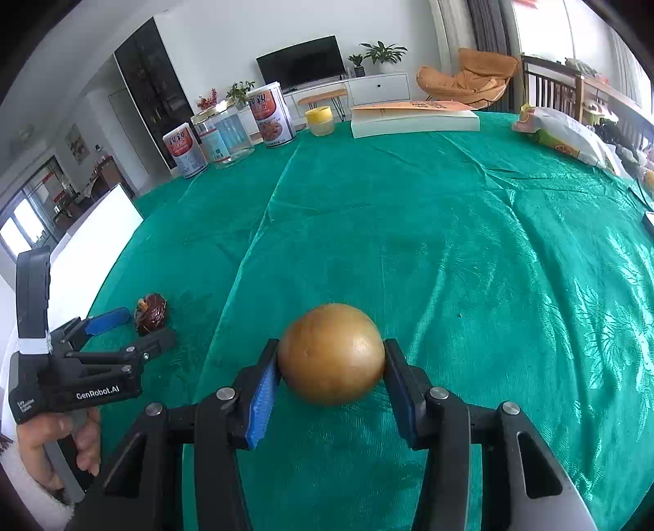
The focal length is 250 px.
From the camera, how far is point x=345, y=94? Round it. Don't use digits.
=> One hundred eighty-nine centimetres
From the camera, how far is point x=128, y=261? Round it. Don't use digits.
=> Thirty centimetres
From the camera, how far is point x=160, y=140? Round it. Don't use digits.
=> Two hundred forty-two centimetres
From the camera, how far is point x=430, y=349? Round it. Don't use digits.
=> Twelve centimetres
